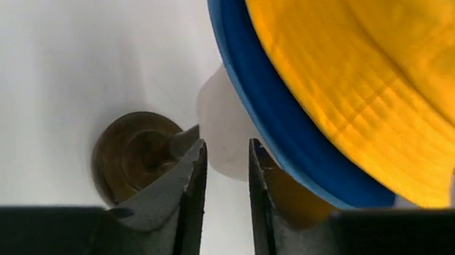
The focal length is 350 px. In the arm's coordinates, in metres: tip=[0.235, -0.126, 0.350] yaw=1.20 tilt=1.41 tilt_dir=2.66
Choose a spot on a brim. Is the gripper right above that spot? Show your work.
Brim: pixel (294, 158)
Going straight down, the gripper lands at: (49, 235)
Gap right in the image ≈ 0.047 m
Gap up in the image ≈ 0.004 m
Image right, in the arm's axes = (cos(yaw), sin(yaw)) = (cos(1.20), sin(1.20)) = (0.362, 0.932)
Image up, in the arm's axes = (-sin(yaw), cos(yaw)) = (-0.932, 0.362)
Move = gap right · image right + gap up · image up = 0.047 · (0.362, 0.932) + 0.004 · (-0.932, 0.362) = (0.013, 0.045) m
Goal = tip + move = (0.235, -0.126) + (0.013, 0.045) = (0.248, -0.081) m
Distance to move = √(0.013² + 0.045²) = 0.047 m
Lined up (within 0.02 m)? 0.047 ≥ 0.02, so no
